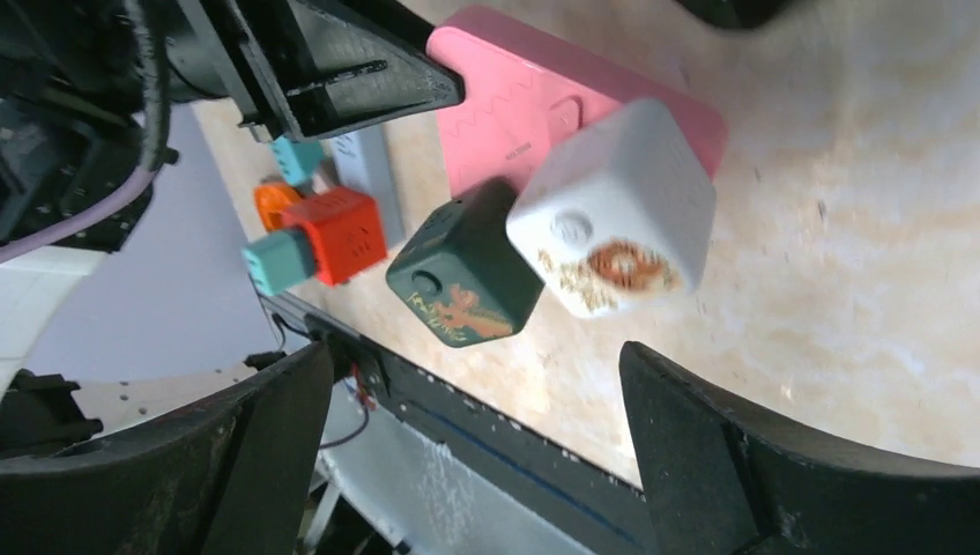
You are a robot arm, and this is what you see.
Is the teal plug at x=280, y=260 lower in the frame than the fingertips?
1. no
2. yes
1
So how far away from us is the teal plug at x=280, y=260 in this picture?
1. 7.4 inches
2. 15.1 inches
2
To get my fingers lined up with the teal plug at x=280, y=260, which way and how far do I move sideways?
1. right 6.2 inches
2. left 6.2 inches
2
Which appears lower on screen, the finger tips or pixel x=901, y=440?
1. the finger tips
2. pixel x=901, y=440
2
